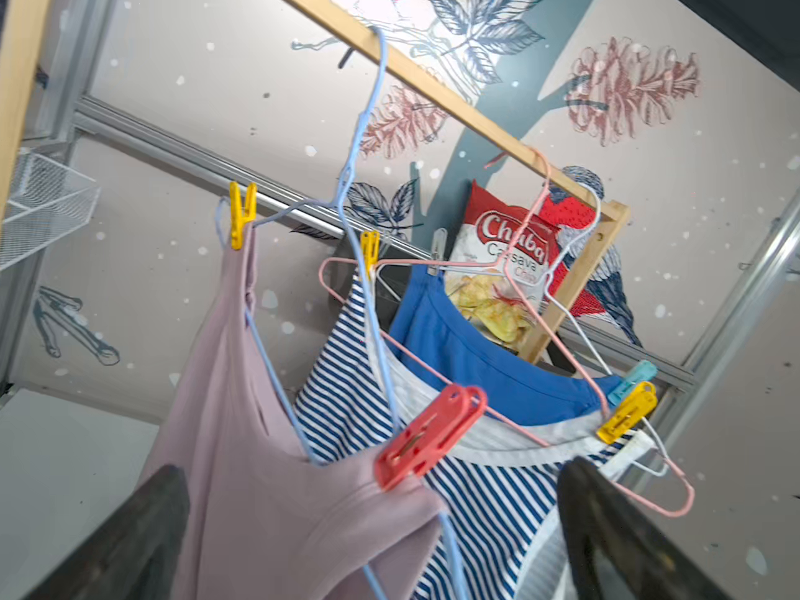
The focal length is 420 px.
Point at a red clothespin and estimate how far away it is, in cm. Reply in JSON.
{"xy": [452, 413], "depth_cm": 16.7}
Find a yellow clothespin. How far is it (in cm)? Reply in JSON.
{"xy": [638, 402], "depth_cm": 34.3}
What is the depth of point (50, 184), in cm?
49.2
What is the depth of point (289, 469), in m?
0.233
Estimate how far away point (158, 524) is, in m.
0.081
